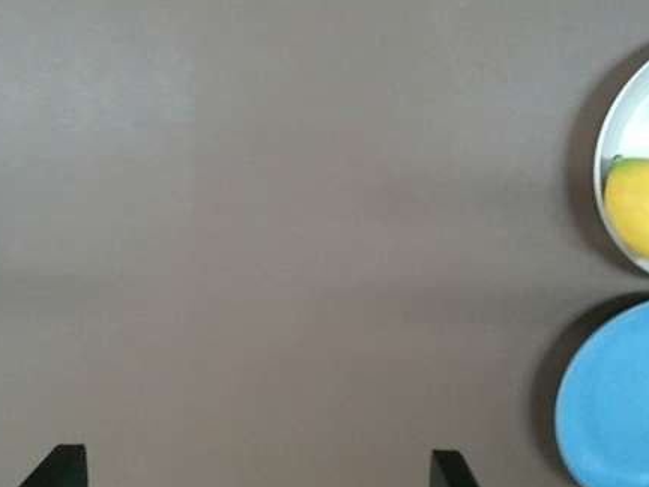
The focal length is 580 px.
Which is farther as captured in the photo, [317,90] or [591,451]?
[591,451]

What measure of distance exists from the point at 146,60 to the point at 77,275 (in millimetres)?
184

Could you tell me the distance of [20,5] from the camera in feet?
1.44

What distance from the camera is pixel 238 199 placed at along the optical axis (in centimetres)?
47.3

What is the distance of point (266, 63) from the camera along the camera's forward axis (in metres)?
0.46

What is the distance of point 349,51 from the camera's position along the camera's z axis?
458 mm

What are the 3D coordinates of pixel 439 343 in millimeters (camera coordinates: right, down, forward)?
(98, 86, 502)

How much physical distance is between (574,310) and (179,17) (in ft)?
1.32

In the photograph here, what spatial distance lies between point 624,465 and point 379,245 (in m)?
0.29

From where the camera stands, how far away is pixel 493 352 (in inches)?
19.90

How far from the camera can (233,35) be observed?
1.482ft

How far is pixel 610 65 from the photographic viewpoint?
18.52 inches

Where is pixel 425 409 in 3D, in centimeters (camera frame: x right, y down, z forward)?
(8.8, 14.6, 51.1)

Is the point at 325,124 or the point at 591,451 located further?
the point at 591,451

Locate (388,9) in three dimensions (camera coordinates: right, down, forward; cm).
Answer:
(4.9, -18.0, 45.5)

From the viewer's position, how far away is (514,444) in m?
0.52

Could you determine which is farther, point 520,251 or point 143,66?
point 520,251

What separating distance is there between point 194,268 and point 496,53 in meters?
0.30

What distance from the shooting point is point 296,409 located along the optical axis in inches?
19.88

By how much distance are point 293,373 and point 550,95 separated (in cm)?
30.9

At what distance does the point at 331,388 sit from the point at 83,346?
216 mm
